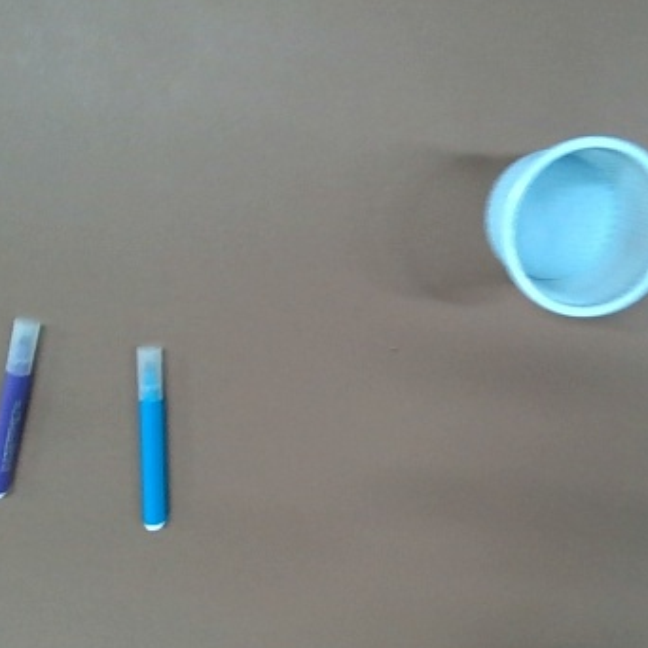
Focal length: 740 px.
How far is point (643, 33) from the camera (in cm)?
43.1
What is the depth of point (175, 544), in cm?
53.7
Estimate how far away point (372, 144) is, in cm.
44.9
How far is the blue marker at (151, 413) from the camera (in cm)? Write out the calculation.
Actual size ≈ 13.0 cm
Edge pixels: (149, 347), (156, 529)
Size in pixels = √((156 - 149)² + (529 - 347)²) = 182 px
Depth = focal length · actual size / size in pixels = 740 · 13.0 / 182 = 52.9 cm
